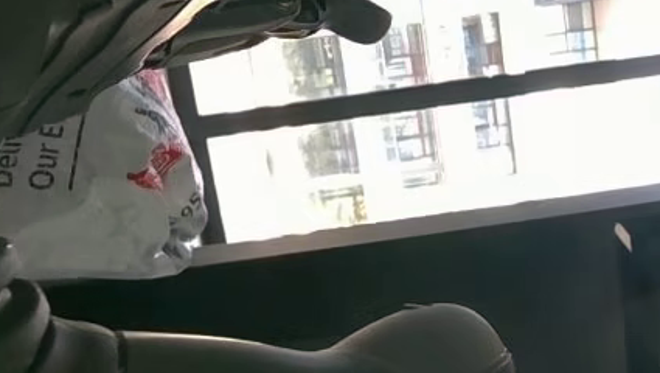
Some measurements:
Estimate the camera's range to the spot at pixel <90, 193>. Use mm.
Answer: 216 millimetres
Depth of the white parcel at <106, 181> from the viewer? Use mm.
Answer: 218 millimetres
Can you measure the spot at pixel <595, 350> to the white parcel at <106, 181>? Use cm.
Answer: 25.2 centimetres
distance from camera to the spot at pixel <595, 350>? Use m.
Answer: 0.335 metres
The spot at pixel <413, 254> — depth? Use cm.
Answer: 34.1 centimetres
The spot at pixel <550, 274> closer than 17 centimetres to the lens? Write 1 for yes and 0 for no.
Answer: 0
